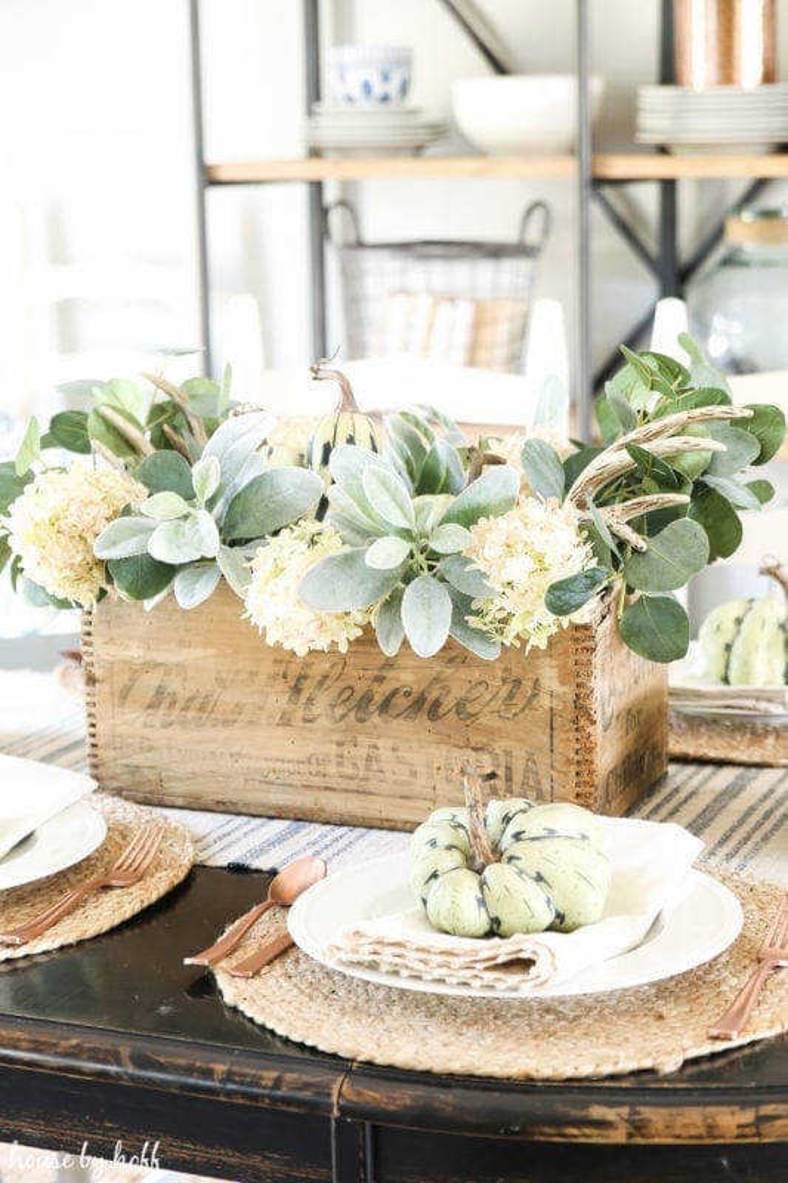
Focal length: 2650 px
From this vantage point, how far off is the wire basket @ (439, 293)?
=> 3.960 meters
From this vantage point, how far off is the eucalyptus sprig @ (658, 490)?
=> 1.867 meters
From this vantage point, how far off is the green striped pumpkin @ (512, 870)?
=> 1.563 meters
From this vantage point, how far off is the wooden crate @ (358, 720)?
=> 1.905 meters
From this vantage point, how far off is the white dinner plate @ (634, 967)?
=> 1.550 meters
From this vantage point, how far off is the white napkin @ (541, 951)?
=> 1.518 meters
